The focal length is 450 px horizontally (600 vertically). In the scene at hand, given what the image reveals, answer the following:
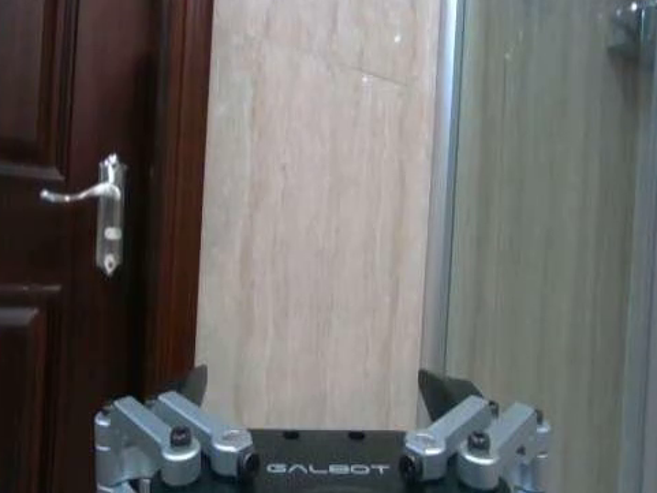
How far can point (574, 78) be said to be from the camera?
2.494 ft

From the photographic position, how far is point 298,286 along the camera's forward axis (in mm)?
767

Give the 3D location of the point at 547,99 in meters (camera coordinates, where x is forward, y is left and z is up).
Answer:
(0.795, -0.376, 0.193)

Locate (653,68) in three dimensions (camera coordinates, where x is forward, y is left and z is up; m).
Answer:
(0.636, -0.441, 0.182)

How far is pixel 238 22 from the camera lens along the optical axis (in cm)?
69.8

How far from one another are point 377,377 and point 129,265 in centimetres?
48.0

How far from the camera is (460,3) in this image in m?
0.911

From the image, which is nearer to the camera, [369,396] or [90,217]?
[90,217]

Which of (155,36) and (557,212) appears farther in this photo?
(557,212)

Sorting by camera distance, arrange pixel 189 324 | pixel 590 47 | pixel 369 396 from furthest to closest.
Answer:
pixel 369 396
pixel 590 47
pixel 189 324

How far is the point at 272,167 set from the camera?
2.407 feet

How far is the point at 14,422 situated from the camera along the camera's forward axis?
633 millimetres

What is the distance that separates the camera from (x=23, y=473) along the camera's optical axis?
0.642 metres

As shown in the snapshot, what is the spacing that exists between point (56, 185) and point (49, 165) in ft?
0.080

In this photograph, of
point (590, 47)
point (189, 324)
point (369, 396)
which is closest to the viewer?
point (189, 324)

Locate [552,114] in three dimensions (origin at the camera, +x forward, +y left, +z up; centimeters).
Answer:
(81.3, -39.4, 17.7)

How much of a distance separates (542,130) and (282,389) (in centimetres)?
57.2

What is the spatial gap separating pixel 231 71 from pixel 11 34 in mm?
327

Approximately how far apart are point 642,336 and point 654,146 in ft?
0.631

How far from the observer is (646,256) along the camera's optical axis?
2.065 feet

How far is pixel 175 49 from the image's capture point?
2.090 feet

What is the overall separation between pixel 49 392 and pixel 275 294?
0.371 m
